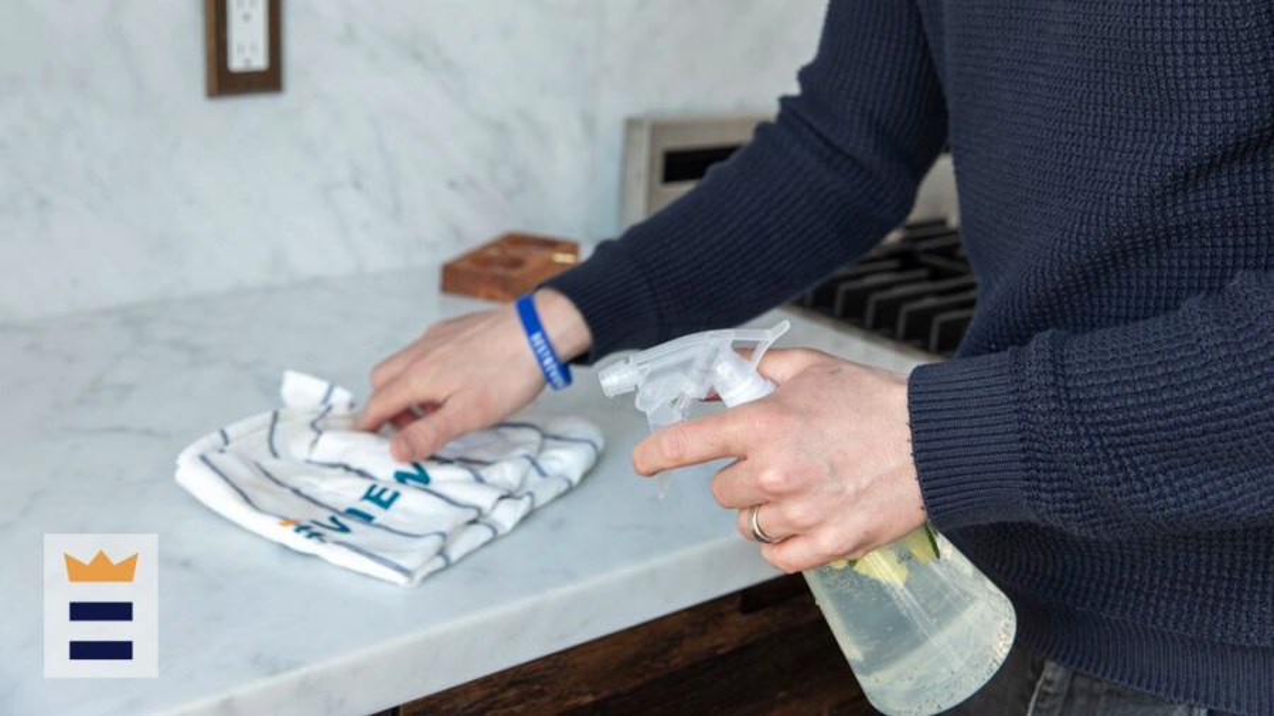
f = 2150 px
Measure the blue silicone wristband for me, longest side.
About 0.06 meters, I think.
For a two-finger grasp, how wide is the spray bottle nozzle?
Roughly 0.10 meters.
How far is the spray bottle nozzle from me, looking through this camera?
Roughly 1.09 meters from the viewpoint.
closest to cam between the blue silicone wristband and the wooden box on counter?
That's the blue silicone wristband.
